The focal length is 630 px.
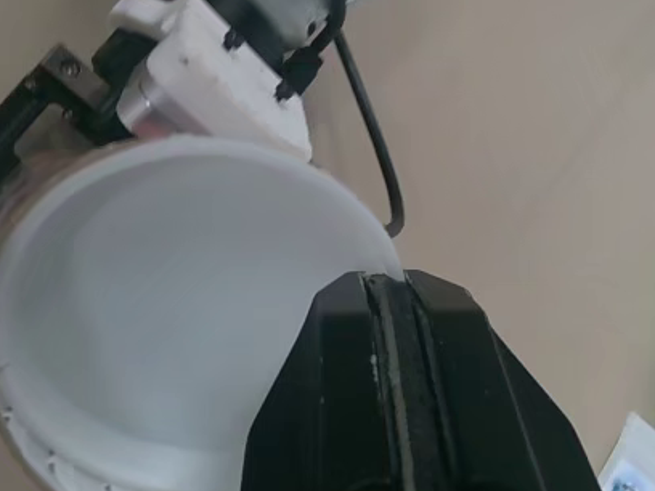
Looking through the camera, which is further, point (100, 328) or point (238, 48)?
point (238, 48)

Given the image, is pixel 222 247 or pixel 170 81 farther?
pixel 170 81

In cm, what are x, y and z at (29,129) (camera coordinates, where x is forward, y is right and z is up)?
(21.6, -10.2, 4.0)

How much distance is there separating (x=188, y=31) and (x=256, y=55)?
4.8 centimetres

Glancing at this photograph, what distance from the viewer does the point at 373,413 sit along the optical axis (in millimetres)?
63

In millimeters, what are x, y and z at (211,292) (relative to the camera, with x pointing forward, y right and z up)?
(112, -21, -8)

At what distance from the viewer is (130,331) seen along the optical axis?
11.2cm

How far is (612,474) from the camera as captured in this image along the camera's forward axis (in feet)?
1.583

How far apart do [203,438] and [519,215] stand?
332 mm

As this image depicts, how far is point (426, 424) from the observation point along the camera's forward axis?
0.207 ft

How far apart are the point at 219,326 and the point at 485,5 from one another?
0.332 metres

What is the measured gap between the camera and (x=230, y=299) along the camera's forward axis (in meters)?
0.113

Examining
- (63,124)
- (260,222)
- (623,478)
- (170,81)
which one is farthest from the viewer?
(623,478)

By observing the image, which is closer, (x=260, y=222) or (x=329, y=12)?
(x=260, y=222)

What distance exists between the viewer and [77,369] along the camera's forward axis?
4.36 inches

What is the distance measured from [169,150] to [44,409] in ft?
0.165

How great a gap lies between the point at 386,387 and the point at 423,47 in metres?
0.316

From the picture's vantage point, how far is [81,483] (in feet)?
0.355

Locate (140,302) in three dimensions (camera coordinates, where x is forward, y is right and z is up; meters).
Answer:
(0.110, -0.033, -0.010)

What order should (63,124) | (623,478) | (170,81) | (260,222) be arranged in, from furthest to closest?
(623,478), (63,124), (170,81), (260,222)

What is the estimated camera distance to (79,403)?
0.112 metres

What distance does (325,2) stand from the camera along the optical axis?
23.3 cm
